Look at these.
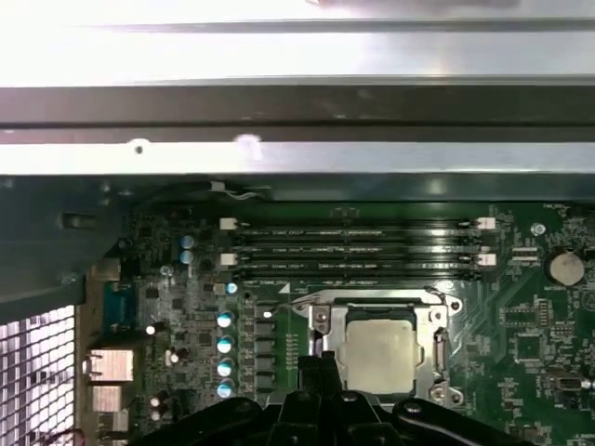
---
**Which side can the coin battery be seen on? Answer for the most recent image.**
Right

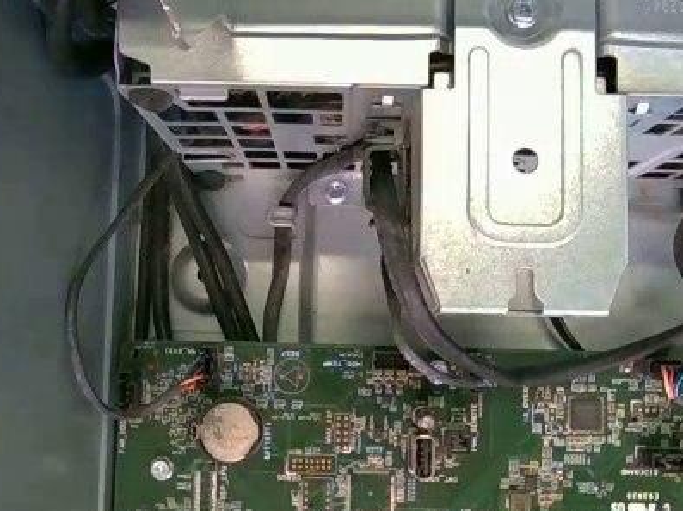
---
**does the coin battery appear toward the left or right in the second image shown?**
Left

